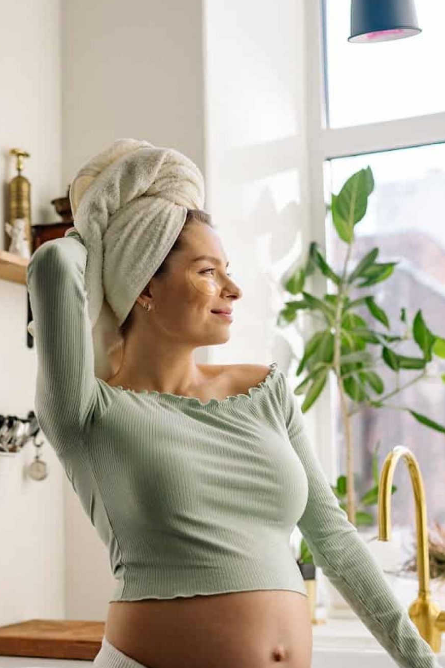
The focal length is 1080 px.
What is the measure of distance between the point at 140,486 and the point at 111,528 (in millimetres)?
77

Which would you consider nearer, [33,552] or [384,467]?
[384,467]

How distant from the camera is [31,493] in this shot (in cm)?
239

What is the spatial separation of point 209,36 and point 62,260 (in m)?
1.20

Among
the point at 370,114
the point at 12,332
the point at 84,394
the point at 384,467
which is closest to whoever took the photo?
the point at 84,394

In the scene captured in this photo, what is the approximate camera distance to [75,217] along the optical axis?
159 cm

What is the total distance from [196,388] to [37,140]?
116 cm

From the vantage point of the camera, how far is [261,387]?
1.61m

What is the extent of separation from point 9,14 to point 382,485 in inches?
53.8

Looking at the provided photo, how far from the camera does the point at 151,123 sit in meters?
2.50

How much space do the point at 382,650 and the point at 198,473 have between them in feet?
3.07

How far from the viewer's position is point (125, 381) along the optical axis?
1574mm

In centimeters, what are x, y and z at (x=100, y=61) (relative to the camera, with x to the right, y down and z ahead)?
(-29, -65, 261)

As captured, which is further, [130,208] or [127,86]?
[127,86]

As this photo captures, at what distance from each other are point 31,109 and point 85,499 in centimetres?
130

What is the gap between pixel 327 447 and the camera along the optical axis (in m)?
2.85

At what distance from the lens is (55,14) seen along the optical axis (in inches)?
105

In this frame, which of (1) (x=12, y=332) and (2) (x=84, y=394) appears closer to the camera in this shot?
(2) (x=84, y=394)

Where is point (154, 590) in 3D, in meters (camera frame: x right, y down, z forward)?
(-0.09, 0.34, 1.41)

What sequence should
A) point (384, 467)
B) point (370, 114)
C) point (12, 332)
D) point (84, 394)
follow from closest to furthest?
point (84, 394)
point (384, 467)
point (12, 332)
point (370, 114)

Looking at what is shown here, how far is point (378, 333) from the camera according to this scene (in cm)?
276

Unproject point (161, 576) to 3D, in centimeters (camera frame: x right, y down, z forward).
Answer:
(-8, 32, 142)

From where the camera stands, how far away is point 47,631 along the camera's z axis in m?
2.13
